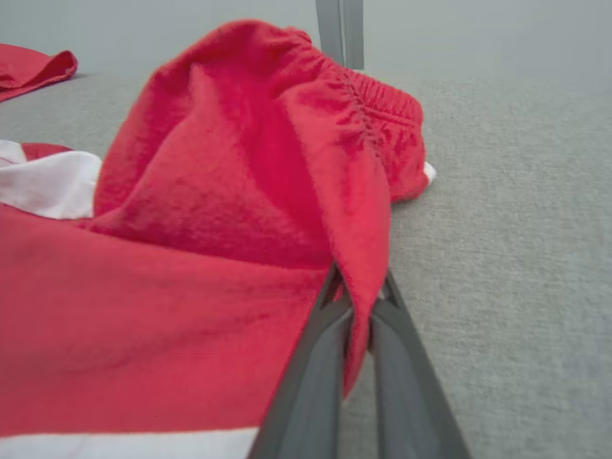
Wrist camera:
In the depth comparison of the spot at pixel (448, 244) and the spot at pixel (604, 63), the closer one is the spot at pixel (448, 244).
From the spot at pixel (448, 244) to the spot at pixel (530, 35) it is 52.0 centimetres.
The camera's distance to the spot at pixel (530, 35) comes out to 46.1 centimetres.
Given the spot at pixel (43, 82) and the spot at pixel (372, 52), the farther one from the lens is the spot at pixel (372, 52).
